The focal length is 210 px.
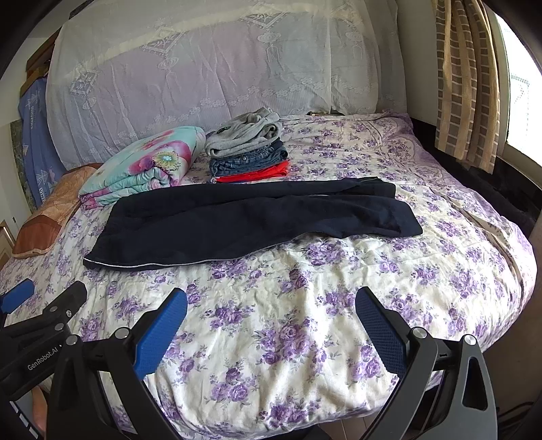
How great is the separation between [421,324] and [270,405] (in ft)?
0.71

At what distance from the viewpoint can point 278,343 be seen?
225 mm

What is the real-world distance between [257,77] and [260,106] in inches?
5.47

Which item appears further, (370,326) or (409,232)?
(409,232)

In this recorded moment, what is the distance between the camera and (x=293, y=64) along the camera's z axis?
0.67 m

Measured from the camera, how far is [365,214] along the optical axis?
39.0 centimetres

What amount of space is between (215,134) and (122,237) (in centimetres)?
42.6

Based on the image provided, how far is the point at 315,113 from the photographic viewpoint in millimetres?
828

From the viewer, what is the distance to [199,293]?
299 mm

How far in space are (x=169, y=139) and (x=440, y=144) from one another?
3.521 ft

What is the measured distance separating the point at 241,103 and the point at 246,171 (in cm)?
45.0

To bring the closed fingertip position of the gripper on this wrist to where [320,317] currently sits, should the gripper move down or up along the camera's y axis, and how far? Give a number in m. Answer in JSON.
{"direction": "down", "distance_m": 0.075}

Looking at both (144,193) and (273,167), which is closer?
(144,193)

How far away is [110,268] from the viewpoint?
32.8 cm

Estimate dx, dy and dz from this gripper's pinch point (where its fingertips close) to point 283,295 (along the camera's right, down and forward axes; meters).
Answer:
(0.014, 0.055, 0.153)

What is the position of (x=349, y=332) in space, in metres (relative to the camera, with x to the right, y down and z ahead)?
(0.097, 0.127, 0.226)

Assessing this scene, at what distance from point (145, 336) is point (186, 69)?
3.276 ft

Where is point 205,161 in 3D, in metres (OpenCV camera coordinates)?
(-0.264, -0.272, 0.766)

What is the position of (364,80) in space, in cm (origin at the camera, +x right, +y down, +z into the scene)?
(43.1, -70.2, 71.9)

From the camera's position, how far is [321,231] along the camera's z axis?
0.36 m

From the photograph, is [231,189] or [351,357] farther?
[231,189]

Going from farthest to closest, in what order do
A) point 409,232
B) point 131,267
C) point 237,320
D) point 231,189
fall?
point 231,189, point 409,232, point 131,267, point 237,320

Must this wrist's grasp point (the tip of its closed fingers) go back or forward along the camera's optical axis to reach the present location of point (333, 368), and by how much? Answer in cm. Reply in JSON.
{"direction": "forward", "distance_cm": 6.2}

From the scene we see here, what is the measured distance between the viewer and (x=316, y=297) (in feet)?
0.90

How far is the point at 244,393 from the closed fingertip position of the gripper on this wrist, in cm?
15.6

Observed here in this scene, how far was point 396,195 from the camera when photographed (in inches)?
19.04

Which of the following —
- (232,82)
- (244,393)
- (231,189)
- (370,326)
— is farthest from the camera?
(232,82)
